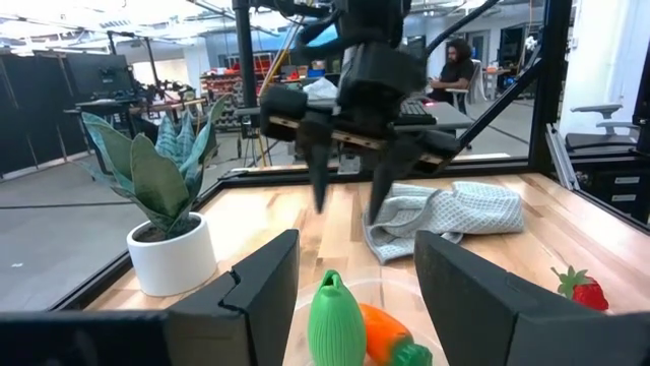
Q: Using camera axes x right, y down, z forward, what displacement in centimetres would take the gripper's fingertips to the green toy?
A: -0.3, 8.6, 13.1
